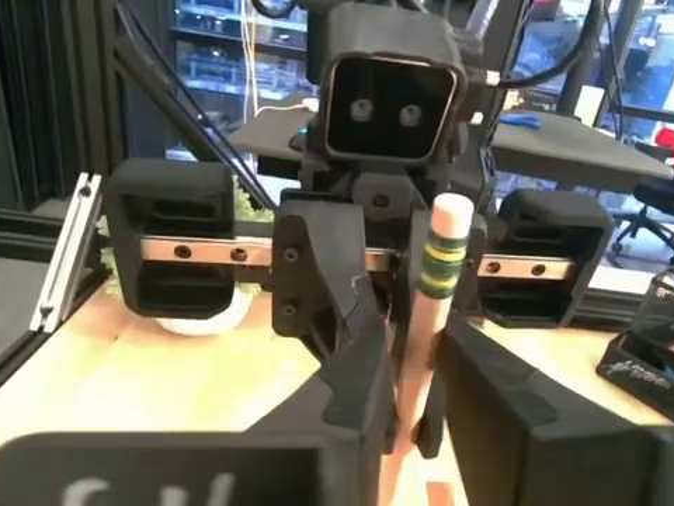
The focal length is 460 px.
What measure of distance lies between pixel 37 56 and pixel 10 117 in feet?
0.886

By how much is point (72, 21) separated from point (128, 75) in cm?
5.5

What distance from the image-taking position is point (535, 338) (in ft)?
1.578

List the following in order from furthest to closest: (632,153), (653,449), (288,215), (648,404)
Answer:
(632,153) > (648,404) > (288,215) > (653,449)

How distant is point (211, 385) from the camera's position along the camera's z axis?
0.371 metres

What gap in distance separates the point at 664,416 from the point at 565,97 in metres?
0.999

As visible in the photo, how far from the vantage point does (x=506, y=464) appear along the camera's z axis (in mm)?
64

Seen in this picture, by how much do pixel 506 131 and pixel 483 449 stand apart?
847 mm

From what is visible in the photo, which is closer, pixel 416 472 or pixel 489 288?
pixel 489 288

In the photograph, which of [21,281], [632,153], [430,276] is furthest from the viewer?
[632,153]

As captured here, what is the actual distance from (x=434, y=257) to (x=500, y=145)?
72.0 centimetres

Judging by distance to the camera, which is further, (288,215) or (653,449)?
(288,215)

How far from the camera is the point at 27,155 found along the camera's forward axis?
2035 mm

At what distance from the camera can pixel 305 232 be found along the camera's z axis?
6.28 inches

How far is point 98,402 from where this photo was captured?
1.130 feet

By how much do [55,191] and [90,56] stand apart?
2184mm

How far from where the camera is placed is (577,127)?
3.172 ft

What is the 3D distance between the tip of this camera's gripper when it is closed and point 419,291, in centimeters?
1.5

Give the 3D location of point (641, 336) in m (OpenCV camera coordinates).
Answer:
(0.304, 0.083, 0.432)

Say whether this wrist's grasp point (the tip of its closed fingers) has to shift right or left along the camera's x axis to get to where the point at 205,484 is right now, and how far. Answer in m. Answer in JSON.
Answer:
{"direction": "left", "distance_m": 0.030}

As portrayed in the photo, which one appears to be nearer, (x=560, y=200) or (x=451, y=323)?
(x=451, y=323)

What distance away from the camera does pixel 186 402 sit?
35.4 cm

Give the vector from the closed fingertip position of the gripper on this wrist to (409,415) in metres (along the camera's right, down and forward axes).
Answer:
(-0.001, 0.022, 0.007)

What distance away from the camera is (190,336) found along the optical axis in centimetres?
42.2

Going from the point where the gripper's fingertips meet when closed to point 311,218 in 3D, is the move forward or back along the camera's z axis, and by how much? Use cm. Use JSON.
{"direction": "forward", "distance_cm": 5.2}

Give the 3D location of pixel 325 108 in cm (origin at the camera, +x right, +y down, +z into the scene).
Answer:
(-0.4, -5.0, 16.0)

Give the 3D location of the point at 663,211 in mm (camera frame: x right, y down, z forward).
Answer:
(2077, -265, 2736)
